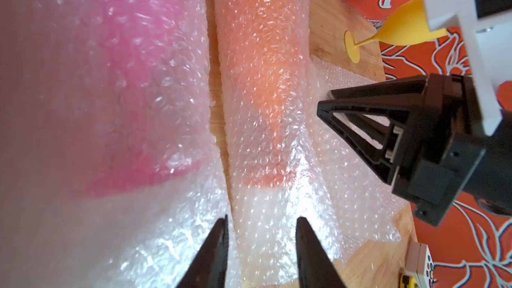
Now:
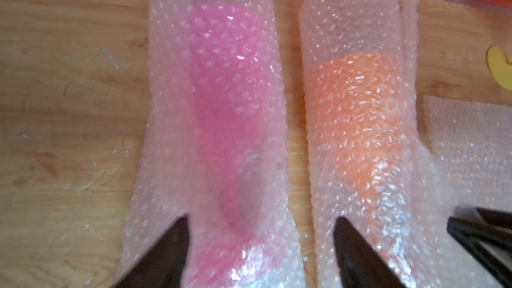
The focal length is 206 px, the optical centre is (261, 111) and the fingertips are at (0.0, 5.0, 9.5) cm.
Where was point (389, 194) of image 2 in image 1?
[291, 99]
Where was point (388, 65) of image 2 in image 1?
out of view
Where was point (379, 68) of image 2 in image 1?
out of view
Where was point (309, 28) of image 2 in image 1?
out of view
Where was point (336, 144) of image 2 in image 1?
[248, 63]
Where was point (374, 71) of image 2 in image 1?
out of view
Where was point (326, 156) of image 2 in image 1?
[238, 78]
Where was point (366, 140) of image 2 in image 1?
[273, 55]
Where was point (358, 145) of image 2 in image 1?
[266, 61]
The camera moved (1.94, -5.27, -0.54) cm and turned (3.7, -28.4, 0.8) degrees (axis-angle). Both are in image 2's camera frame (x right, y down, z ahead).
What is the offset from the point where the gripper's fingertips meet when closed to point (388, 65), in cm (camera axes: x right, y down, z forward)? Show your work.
In image 1: out of view, so can't triangulate
Depth by eye ≈ 18.1 cm
Right of the camera ≈ 11.2 cm
Down from the camera ≈ -3.8 cm
From the fingertips = (right, down, depth) - fingertips = (11.2, -3.8, 18.1) - (0.0, 5.0, 9.5) = (11.2, -8.8, 8.6) cm
Between the fingers? no
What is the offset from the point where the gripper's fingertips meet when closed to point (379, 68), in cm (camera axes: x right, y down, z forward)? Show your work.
In image 1: out of view, so can't triangulate
Depth by eye ≈ 18.2 cm
Right of the camera ≈ 10.5 cm
Down from the camera ≈ -3.5 cm
From the fingertips = (right, down, depth) - fingertips = (10.5, -3.5, 18.2) - (0.0, 5.0, 9.5) = (10.5, -8.5, 8.7) cm
Between the fingers? no
